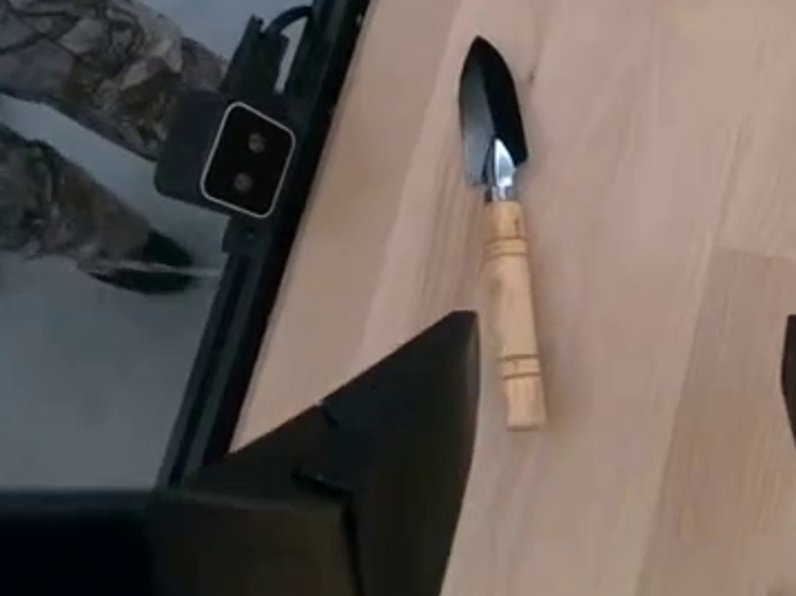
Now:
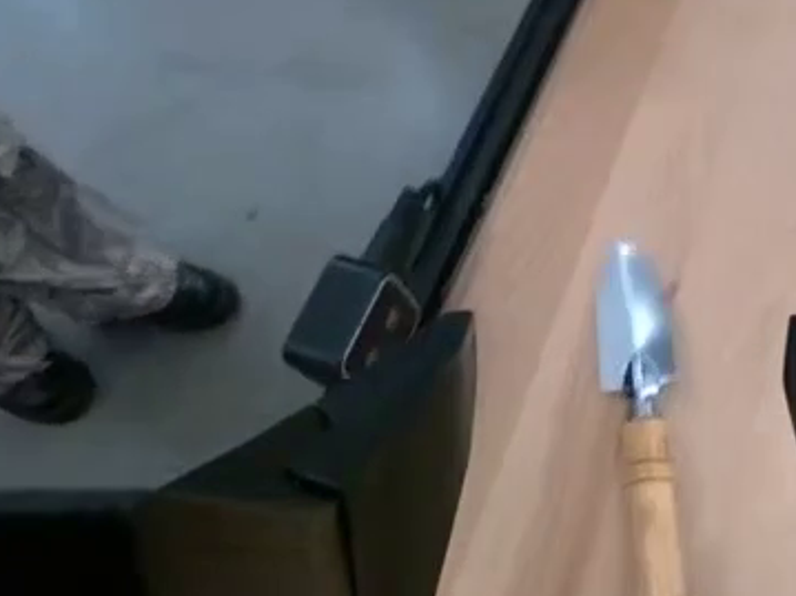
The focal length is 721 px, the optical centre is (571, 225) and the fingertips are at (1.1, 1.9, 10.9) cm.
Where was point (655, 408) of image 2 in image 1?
[509, 194]
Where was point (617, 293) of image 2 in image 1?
[474, 89]
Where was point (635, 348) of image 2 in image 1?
[488, 140]
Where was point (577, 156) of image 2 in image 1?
out of view
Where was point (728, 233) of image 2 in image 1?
[585, 11]
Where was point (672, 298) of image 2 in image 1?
[528, 88]
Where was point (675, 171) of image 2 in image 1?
out of view
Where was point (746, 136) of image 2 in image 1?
out of view
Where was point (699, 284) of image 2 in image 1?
[555, 67]
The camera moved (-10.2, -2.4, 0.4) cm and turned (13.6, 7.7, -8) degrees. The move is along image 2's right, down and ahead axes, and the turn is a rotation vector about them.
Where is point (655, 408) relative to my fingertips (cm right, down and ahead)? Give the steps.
Match in image 1: (509, 194)
Lens distortion: small
With the camera's turn undone = (509, 194) rotated by (-13.6, -7.7, 8) degrees = (400, 352)
Disparity in x = 400 - 655 = -255 px
Pixels from centre = 400 - 571 = -171 px
Depth = (focal length * move right - pixels from centre * move ahead) / disparity = (721 * (-10.2) - (-171) * 0.4) / (-255) = (-7354.2 - (-68.4)) / (-255) = -7285.8 / (-255) = 28.6 cm
Right of the camera = (x - centre x) * depth / focal length = (655 - 571) * 28.6 / 721 = 3.3 cm
Down from the camera = (y - centre y) * depth / focal length = (408 - 225) * 28.6 / 721 = 7.3 cm
From the fingertips = (right, down, depth) - fingertips = (3.3, 7.3, 28.6) - (1.1, 1.9, 10.9) = (2.2, 5.4, 17.7) cm
Would closing now pinch that exact spot? no
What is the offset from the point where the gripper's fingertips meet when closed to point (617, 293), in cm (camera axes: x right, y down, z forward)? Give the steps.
Match in image 1: (474, 89)
Lens distortion: small
With the camera's turn undone = (474, 89) rotated by (-13.6, -7.7, 8) degrees = (384, 241)
Disparity in x = 384 - 617 = -233 px
Pixels from centre = 384 - 571 = -187 px
Depth = (focal length * move right - pixels from centre * move ahead) / disparity = (721 * (-10.2) - (-187) * 0.4) / (-233) = (-7354.2 - (-74.8)) / (-233) = -7279.4 / (-233) = 31.2 cm
Right of the camera = (x - centre x) * depth / focal length = (617 - 571) * 31.2 / 721 = 2.0 cm
Down from the camera = (y - centre y) * depth / focal length = (293 - 225) * 31.2 / 721 = 2.9 cm
From the fingertips = (right, down, depth) - fingertips = (2.0, 2.9, 31.2) - (1.1, 1.9, 10.9) = (0.9, 1.0, 20.3) cm
Would closing now pinch that exact spot? no
